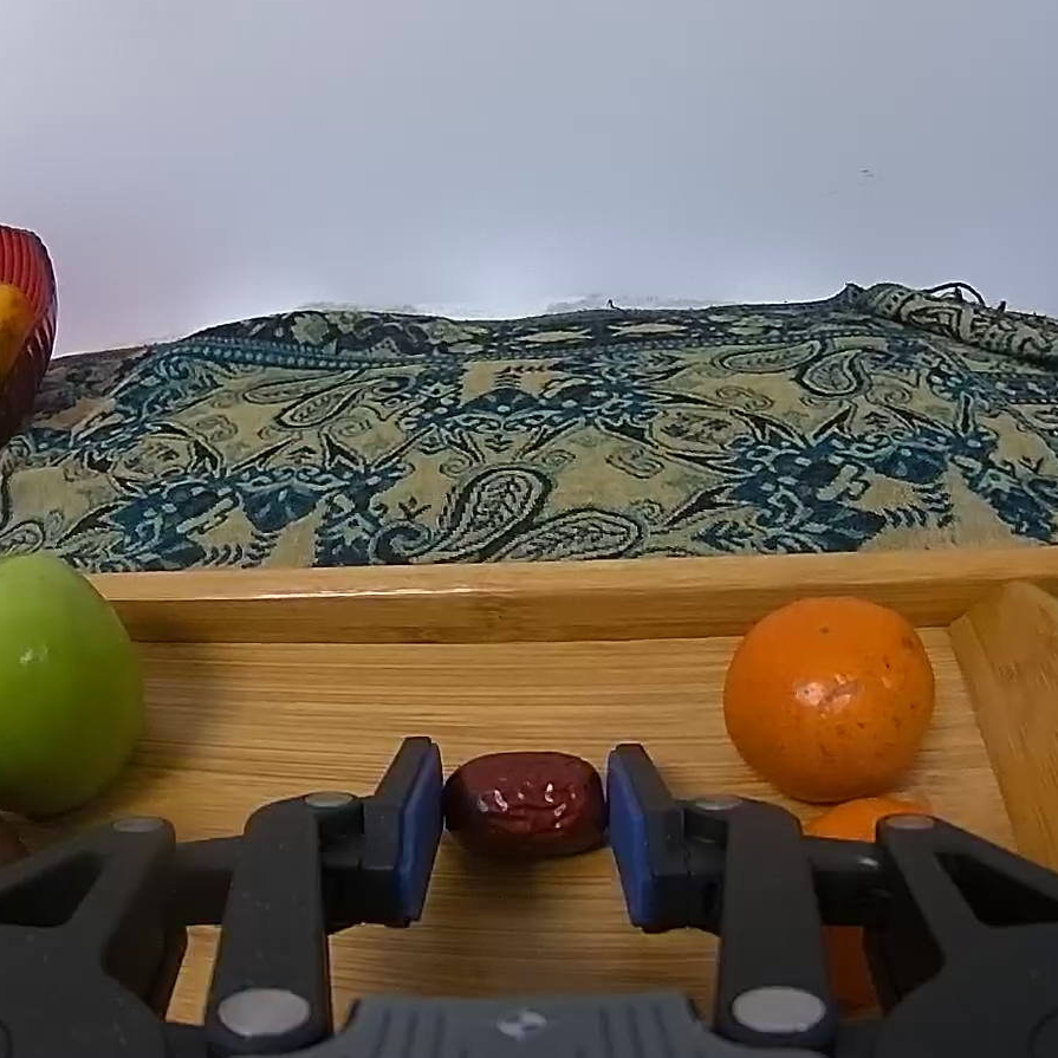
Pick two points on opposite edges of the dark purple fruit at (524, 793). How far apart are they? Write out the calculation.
Actual span ~ 1.7 cm
Edge pixels: (524, 753), (524, 857)
Span in the image = 857 - 753 = 104 px
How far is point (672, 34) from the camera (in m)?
0.451
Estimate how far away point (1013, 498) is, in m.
0.267
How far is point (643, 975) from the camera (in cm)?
14.4
